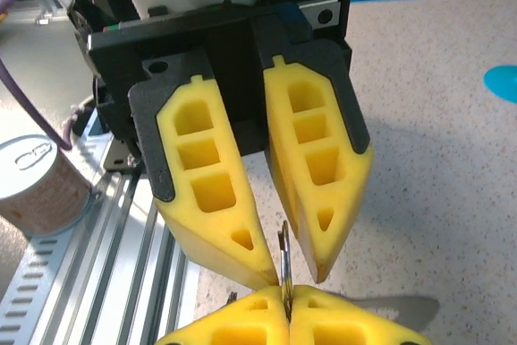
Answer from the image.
<question>For the can at (44, 195), what's the left/right correction for the gripper?
1. 20.7 cm left
2. 20.7 cm right</question>
<answer>1.</answer>
<question>Looking at this photo, what's the depth of the can at (44, 195)?
1. 29.5 cm
2. 14.3 cm
3. 60.8 cm</question>
<answer>1.</answer>
